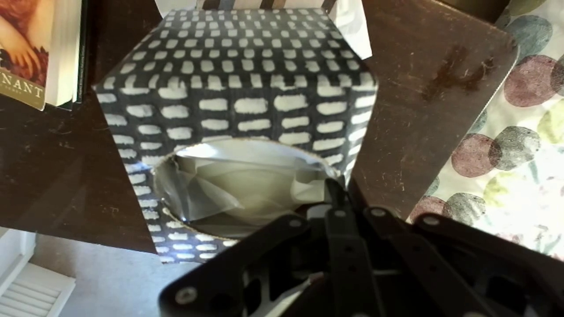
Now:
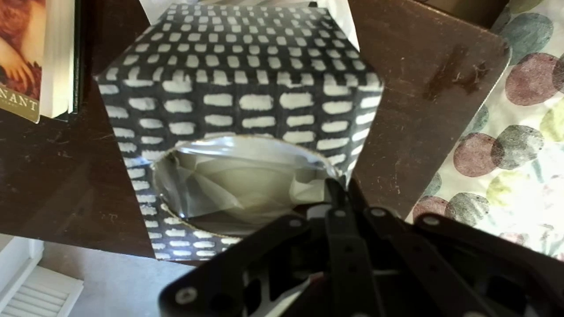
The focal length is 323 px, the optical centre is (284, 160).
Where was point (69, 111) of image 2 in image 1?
[73, 100]
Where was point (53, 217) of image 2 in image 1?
[52, 210]
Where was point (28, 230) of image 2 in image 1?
[23, 222]
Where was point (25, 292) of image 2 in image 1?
[15, 289]
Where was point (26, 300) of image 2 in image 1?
[17, 298]
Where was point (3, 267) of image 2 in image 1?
out of view
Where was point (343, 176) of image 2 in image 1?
moved
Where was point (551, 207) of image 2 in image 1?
[546, 208]
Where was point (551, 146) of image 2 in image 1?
[547, 148]
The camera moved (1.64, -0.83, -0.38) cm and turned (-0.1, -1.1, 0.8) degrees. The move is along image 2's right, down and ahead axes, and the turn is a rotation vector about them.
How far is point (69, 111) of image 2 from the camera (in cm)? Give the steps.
Same point in image 1: (73, 100)
Lens distortion: small
Without the rotation = (73, 100) rotated by (0.1, 1.1, -0.8) degrees = (81, 103)
Parallax in x = 81 − 69 = 12 px
Pixels from centre = 81 − 284 = -203 px
Depth = (focal length × move right − pixels from centre × move ahead) ÷ parallax = (323 × 1.64 − (-203) × (-0.38)) ÷ 12 = (529.72 − 77.14) ÷ 12 = 452.58 ÷ 12 = 37.7 cm
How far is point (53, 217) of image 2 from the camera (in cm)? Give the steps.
Same point in image 1: (52, 210)
Lens distortion: small
Without the rotation = (52, 210) rotated by (0.1, 1.1, -0.8) degrees = (62, 212)
Parallax in x = 62 − 53 = 9 px, too small to triangulate
Depth by eye ≈ 47.7 cm
